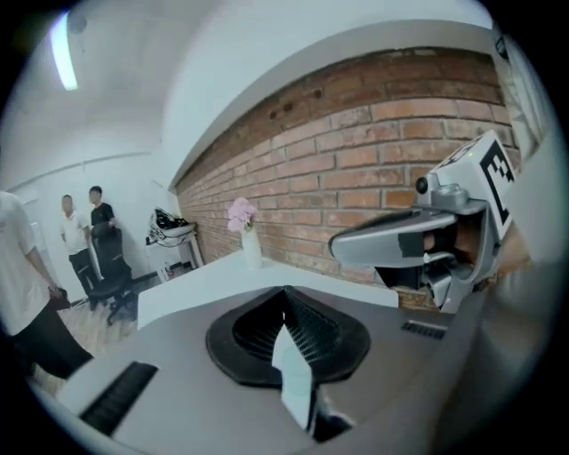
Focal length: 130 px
[request] Distance of the spot at pixel column 325, row 265 from the lens? Use a full sentence.
[reply] The camera's distance to the spot at pixel column 325, row 265 comes out to 46.6 centimeters.
[request] Distance of the spot at pixel column 344, row 171 from the lens? Use a full sentence.
[reply] The camera's distance to the spot at pixel column 344, row 171 comes out to 35.7 centimeters.
[request] Distance of the spot at pixel column 195, row 214 from the lens? Use a full sentence.
[reply] The camera's distance to the spot at pixel column 195, row 214 comes out to 138.2 centimeters.
[request] Distance of the spot at pixel column 337, row 211 from the lens? Use a full sentence.
[reply] The camera's distance to the spot at pixel column 337, row 211 comes out to 40.0 centimeters.
